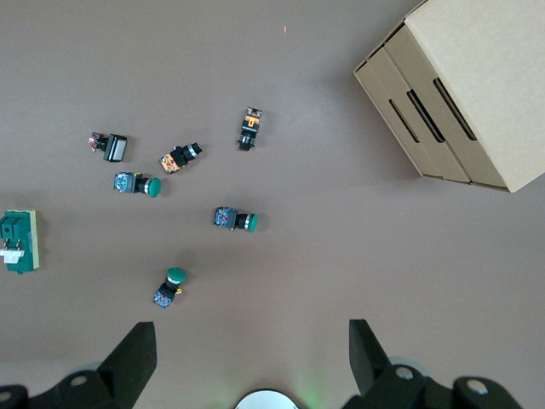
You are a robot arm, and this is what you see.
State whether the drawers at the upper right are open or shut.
The drawers appear to be shut.

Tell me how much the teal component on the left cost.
Can't tell from the photo.

Tell me which of point 141,14 and point 387,329 sits nearer to the lens.
Point 141,14

Determine whether point 65,388 is positioned farther from the camera than the green-capped push buttons at 234,220. Yes or no?
No

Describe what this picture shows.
Several small switch-like parts, some with green caps, lie scattered on a grey surface near a teal component and a beige drawer unit, with black gripper fingers at the bottom edge.

